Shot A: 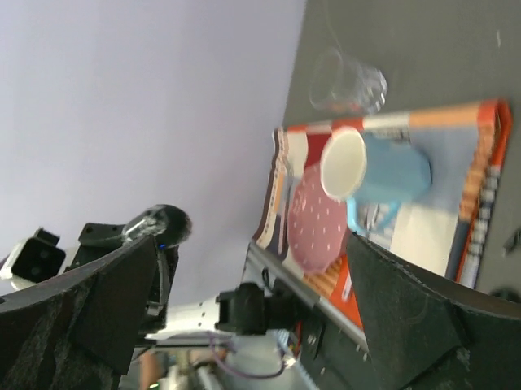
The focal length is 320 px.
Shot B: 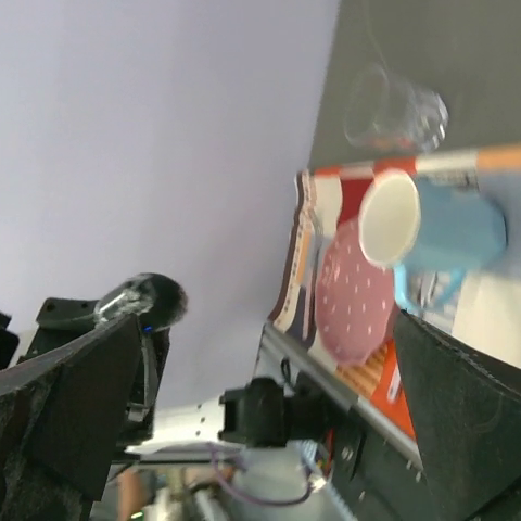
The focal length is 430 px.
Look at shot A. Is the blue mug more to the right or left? Right.
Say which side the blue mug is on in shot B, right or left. Right.
